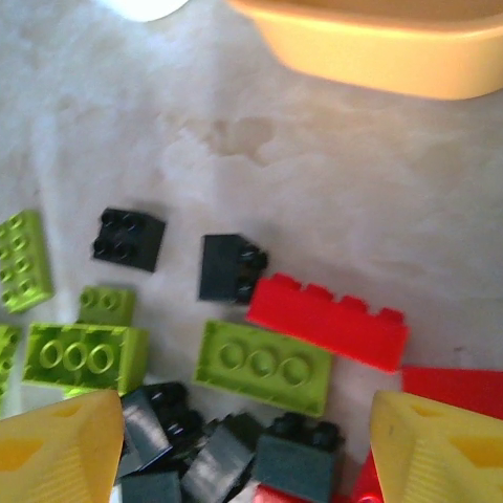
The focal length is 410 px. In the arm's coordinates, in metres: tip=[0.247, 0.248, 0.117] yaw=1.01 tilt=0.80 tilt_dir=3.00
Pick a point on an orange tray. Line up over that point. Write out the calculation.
Orange tray: pixel (445, 49)
Spot straight below the gripper: (330, 389)
Offset right in the image ≈ 0.058 m
Offset up in the image ≈ 0.119 m
Image right, in the arm's axes = (cos(yaw), sin(yaw)) = (cos(1.01), sin(1.01)) = (0.532, 0.847)
Image up, in the arm's axes = (-sin(yaw), cos(yaw)) = (-0.847, 0.532)
Move = offset right × image right + offset up × image up = 0.058 × (0.532, 0.847) + 0.119 × (-0.847, 0.532) = (-0.070, 0.112) m
New position = tip + move = (0.247, 0.248) + (-0.070, 0.112) = (0.177, 0.360) m
Length of the move = √((-0.070)² + 0.112²) = 0.132 m
Lined up to begin with (within 0.02 m)? 0.132 ≥ 0.02, so no
